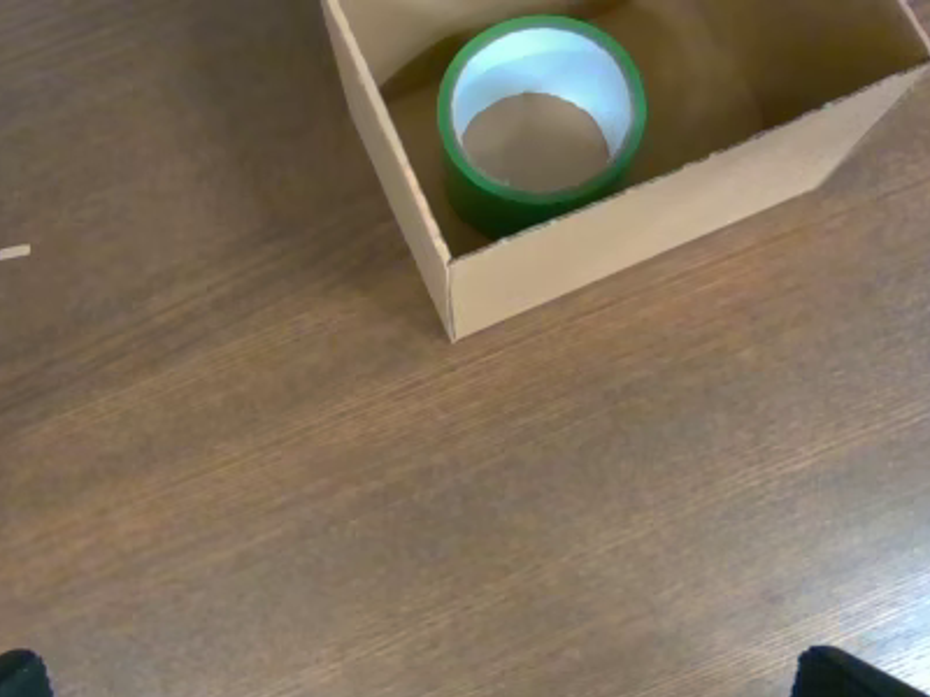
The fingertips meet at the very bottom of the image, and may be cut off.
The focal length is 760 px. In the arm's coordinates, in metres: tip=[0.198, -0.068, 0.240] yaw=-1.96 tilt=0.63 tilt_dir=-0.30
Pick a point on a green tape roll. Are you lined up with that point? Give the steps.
Green tape roll: pixel (547, 54)
Spot straight below the gripper: (467, 590)
Gap right in the image ≈ 0.039 m
Gap up in the image ≈ 0.243 m
Image right, in the arm's axes = (cos(yaw), sin(yaw)) = (cos(-1.96), sin(-1.96)) = (-0.379, -0.925)
Image up, in the arm's axes = (-sin(yaw), cos(yaw)) = (0.925, -0.379)
Move = gap right × image right + gap up × image up = 0.039 × (-0.379, -0.925) + 0.243 × (0.925, -0.379) = (0.210, -0.128) m
New position = tip + move = (0.198, -0.068) + (0.210, -0.128) = (0.408, -0.196) m
Distance to move = √(0.210² + (-0.128)²) = 0.246 m
Lined up (within 0.02 m)? 0.246 ≥ 0.02, so no
